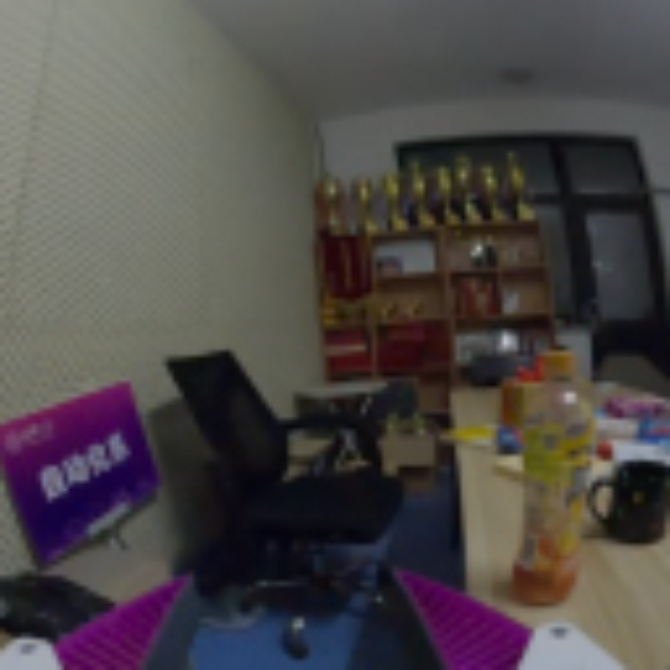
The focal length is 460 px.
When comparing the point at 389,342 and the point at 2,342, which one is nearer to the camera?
the point at 2,342

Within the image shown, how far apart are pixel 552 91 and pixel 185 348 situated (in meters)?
3.574

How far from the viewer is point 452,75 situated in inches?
121.56

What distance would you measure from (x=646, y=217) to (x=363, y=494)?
3496mm

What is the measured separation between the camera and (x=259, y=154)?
8.718 ft

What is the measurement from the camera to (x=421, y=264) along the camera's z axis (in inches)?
133.99

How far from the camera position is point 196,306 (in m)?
1.918

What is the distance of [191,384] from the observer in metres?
1.397

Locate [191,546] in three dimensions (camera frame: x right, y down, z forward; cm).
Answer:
(-58.2, 85.7, 166.4)

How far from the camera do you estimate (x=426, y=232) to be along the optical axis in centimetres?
336.2

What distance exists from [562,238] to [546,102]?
4.146 feet

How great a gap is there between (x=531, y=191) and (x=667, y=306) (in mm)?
1517

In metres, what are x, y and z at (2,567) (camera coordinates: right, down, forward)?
(-0.833, 0.561, 0.811)

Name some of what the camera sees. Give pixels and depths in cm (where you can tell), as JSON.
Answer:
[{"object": "purple screen", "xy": [81, 463], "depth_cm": 114.0}, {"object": "clear bottle", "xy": [552, 494]}, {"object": "black office chair", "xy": [259, 437], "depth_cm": 159.7}, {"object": "dark mug", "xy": [630, 499], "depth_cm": 40.0}]

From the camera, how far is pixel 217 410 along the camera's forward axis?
145.5 cm

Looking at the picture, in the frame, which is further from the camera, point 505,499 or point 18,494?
point 18,494

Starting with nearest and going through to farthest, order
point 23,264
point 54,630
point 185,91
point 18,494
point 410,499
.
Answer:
point 54,630 < point 18,494 < point 23,264 < point 185,91 < point 410,499

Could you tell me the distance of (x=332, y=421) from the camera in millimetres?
1803
